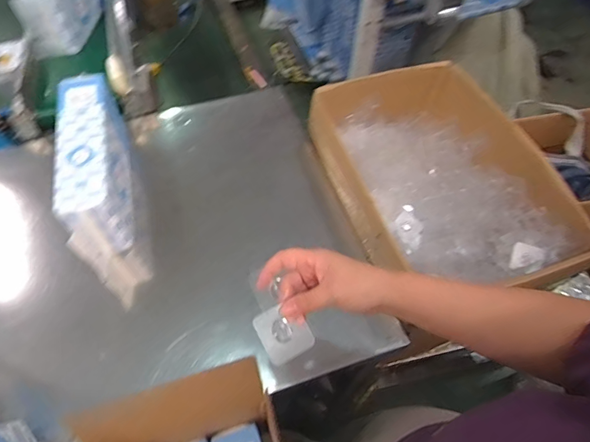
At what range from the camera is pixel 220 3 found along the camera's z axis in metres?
2.479

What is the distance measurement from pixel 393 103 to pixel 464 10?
259 mm

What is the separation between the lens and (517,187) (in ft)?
3.009

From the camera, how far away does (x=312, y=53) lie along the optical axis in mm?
2137

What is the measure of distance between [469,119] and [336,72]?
919mm

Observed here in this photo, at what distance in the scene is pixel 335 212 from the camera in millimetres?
915

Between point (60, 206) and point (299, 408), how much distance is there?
3.482 ft

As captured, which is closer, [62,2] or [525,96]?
[62,2]

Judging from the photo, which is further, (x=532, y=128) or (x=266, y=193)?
(x=532, y=128)

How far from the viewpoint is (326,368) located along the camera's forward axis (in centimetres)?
71.5

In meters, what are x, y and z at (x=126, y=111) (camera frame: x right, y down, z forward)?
(-0.426, -0.275, 1.024)

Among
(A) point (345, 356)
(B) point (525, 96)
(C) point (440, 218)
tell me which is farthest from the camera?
(B) point (525, 96)

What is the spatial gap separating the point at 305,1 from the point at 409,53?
78.5cm

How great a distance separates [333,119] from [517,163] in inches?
17.14

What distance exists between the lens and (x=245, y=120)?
0.990 m

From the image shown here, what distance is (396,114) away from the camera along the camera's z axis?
1.061 metres

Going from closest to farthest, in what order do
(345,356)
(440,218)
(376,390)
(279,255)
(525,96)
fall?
(279,255), (345,356), (440,218), (376,390), (525,96)

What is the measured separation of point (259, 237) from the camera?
0.887 metres

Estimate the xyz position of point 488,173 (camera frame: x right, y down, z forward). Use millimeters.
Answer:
(457, -113, 1002)

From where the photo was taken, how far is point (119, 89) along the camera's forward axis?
983 millimetres

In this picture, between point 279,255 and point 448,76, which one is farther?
point 448,76

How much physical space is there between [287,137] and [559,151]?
709 millimetres

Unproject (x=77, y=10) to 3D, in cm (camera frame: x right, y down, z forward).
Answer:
(-61.3, -59.3, 113.6)
